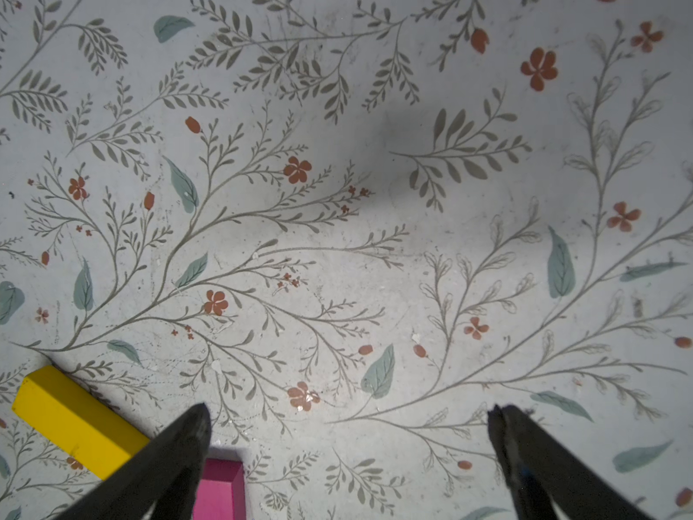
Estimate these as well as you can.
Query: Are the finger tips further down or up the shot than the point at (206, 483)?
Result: up
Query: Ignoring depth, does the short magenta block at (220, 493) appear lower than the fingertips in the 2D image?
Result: yes
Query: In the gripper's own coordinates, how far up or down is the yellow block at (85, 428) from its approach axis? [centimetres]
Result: down: 8.5 centimetres
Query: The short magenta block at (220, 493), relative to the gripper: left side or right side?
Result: left
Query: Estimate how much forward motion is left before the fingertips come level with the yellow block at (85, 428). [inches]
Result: 2.1 inches
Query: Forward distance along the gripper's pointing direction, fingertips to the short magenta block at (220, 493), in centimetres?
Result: 3.6 centimetres
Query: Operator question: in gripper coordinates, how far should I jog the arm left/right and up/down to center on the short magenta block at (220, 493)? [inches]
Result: left: 3.3 inches, down: 4.5 inches
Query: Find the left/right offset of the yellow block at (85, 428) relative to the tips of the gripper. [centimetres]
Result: left: 17.2 centimetres
